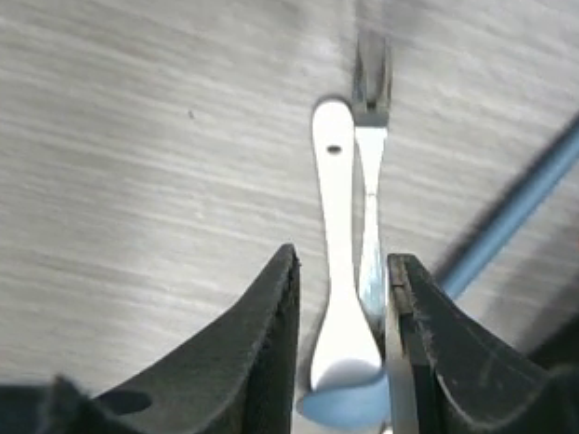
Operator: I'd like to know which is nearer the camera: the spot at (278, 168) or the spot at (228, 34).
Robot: the spot at (228, 34)
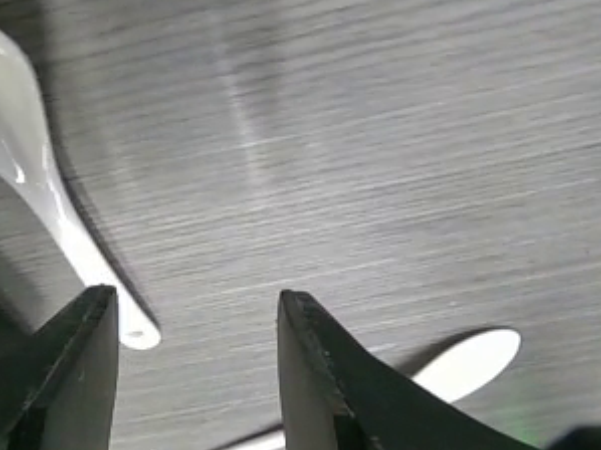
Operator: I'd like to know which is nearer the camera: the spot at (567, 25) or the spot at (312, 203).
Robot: the spot at (567, 25)
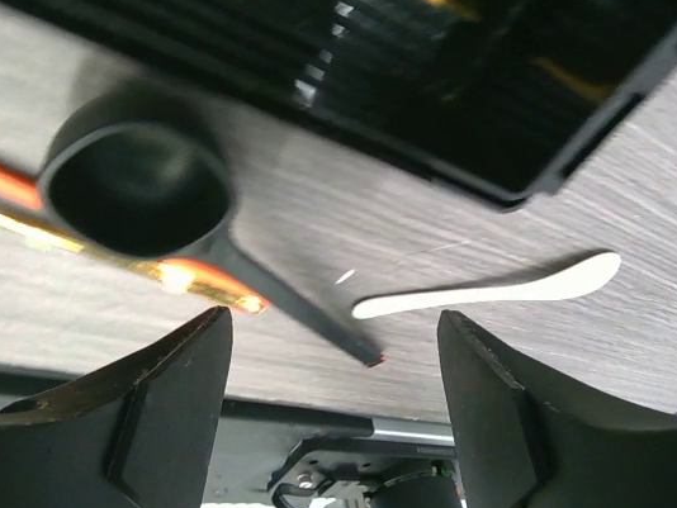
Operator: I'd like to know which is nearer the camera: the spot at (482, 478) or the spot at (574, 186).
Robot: the spot at (482, 478)
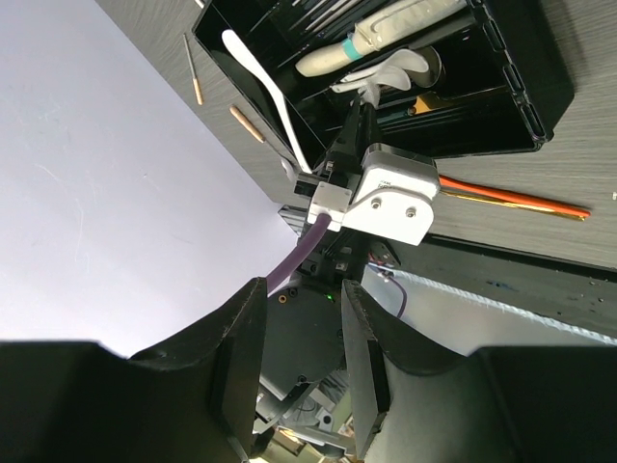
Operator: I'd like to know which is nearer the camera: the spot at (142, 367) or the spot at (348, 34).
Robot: the spot at (142, 367)
